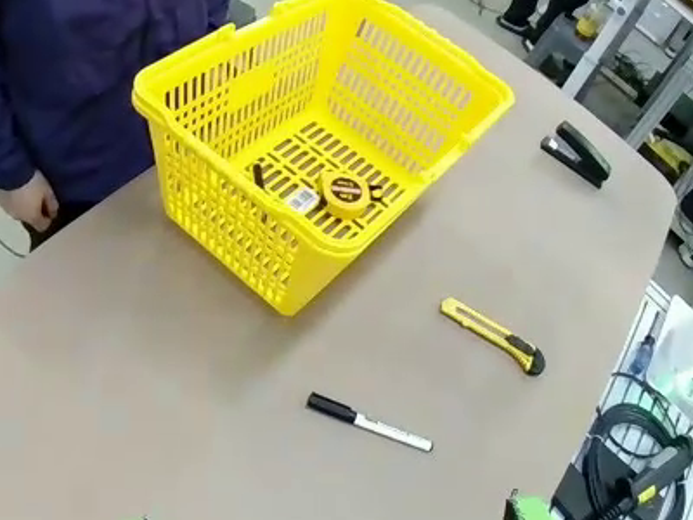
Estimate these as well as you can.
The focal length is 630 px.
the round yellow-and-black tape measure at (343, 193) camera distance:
0.75 m
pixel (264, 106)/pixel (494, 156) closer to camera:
pixel (264, 106)
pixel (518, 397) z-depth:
0.69 m
